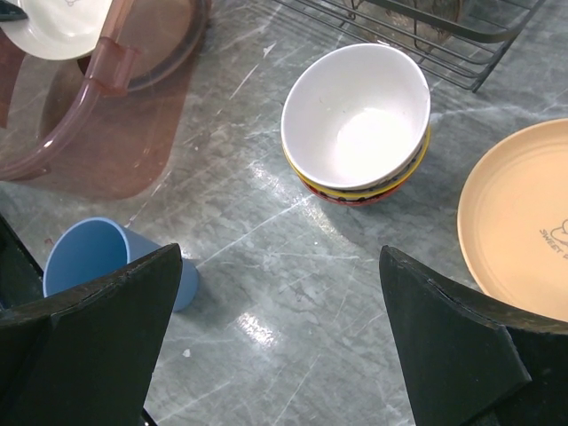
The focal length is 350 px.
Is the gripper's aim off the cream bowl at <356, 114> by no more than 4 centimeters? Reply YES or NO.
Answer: NO
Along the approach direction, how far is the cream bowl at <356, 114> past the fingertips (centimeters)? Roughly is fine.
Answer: around 19 centimeters
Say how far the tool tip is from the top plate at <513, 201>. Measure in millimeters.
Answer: around 270 millimeters
